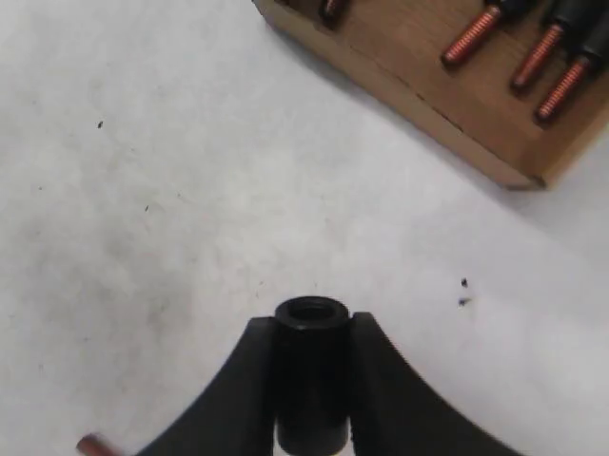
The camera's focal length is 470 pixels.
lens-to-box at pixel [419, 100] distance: 0.179 m
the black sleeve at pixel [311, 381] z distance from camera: 0.101 m
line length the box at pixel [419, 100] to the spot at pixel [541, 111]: 0.062 m
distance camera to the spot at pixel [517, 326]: 0.221 m
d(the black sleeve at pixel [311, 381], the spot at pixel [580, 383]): 0.179 m
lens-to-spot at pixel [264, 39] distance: 0.221 m
